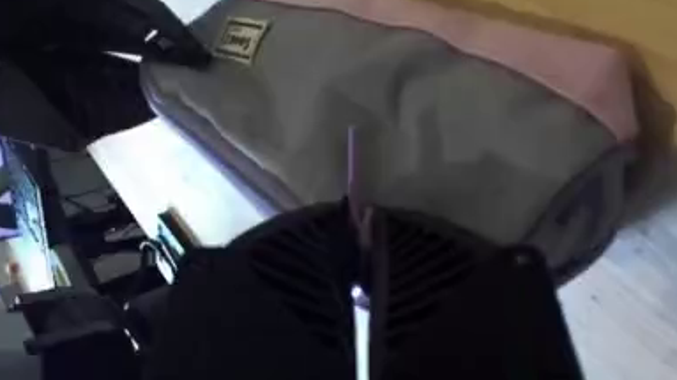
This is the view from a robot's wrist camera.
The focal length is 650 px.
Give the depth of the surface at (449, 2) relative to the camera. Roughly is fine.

approximately 261 millimetres

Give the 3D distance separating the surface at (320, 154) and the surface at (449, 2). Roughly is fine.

approximately 93 millimetres

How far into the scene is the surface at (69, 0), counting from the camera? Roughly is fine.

approximately 275 millimetres

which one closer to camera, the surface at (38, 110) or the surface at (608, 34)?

the surface at (608, 34)

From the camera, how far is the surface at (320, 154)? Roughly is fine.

approximately 219 millimetres

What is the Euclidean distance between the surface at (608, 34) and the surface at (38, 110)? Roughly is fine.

approximately 239 millimetres

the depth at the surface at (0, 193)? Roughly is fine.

approximately 1020 millimetres

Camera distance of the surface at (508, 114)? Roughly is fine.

approximately 208 millimetres

